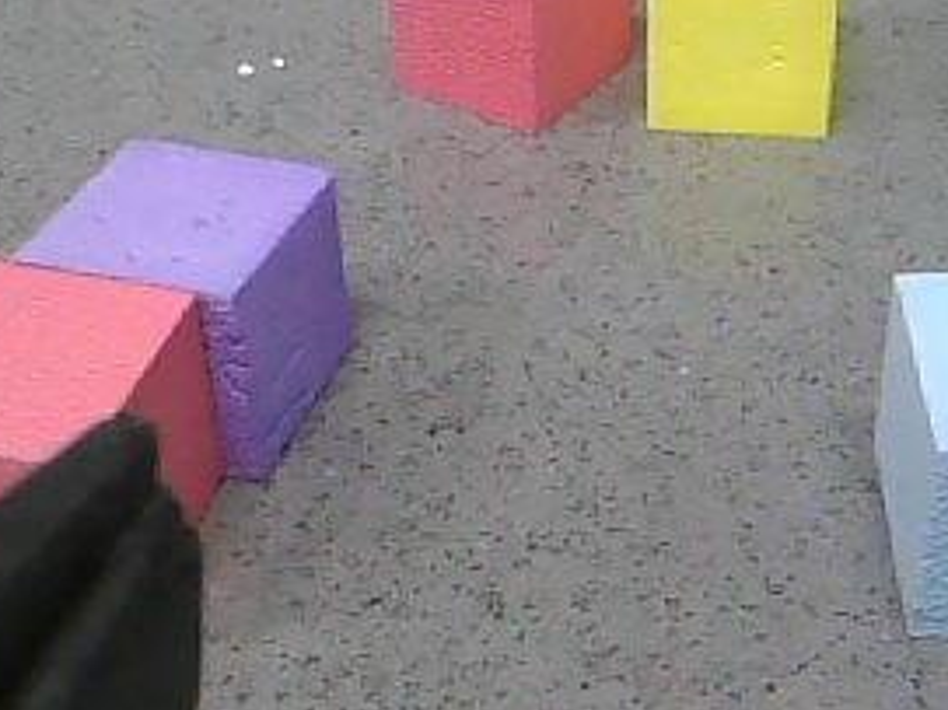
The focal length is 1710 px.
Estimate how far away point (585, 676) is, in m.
0.385
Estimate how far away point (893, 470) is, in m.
0.412
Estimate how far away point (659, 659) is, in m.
0.388
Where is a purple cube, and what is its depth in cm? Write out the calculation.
Pixel: (225, 225)
Opposite edges: (116, 155), (330, 372)
Size in pixels = √((330 - 116)² + (372 - 155)²) = 305 px
Actual size ≈ 8.0 cm
Depth = focal length · actual size / size in pixels = 1710 · 8.0 / 305 = 44.9 cm
